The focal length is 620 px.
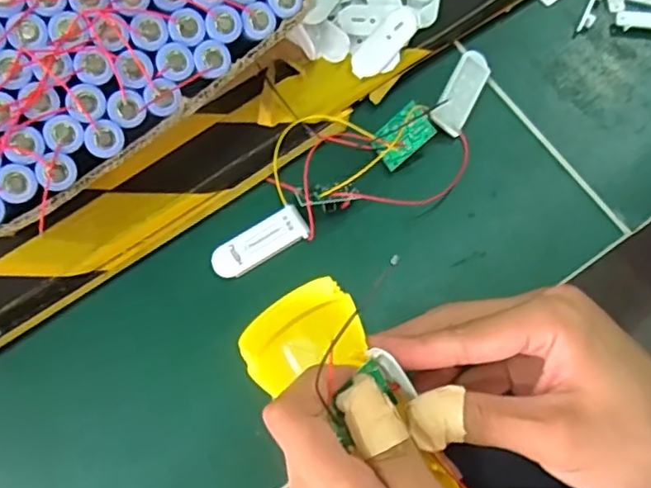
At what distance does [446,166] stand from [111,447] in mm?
247

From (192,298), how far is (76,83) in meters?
0.13

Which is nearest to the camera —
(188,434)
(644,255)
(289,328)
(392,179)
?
(289,328)

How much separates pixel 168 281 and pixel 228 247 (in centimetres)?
3.9

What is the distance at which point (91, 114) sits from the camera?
0.30m

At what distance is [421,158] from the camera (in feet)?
1.22

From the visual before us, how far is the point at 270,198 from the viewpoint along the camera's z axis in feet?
1.20

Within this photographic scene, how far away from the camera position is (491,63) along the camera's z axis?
0.39 m

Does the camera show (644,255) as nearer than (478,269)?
No

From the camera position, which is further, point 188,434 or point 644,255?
point 644,255

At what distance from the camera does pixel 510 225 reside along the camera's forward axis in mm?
355

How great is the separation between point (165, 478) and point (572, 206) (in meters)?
0.27

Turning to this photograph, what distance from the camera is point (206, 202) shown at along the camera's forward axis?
0.36m

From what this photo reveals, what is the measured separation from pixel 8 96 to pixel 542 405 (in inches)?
10.73

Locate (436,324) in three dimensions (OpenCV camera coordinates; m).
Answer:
(0.049, 0.035, 0.273)

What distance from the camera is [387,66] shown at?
0.37m

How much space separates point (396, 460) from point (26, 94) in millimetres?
233

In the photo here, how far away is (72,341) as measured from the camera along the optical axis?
351 mm

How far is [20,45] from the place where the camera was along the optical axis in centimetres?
28.8

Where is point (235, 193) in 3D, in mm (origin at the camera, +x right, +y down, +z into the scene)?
(-53, -30, 367)

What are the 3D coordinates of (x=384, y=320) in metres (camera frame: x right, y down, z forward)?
(0.034, 0.044, 0.351)

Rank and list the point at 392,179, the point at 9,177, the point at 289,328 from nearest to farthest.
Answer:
the point at 289,328
the point at 9,177
the point at 392,179
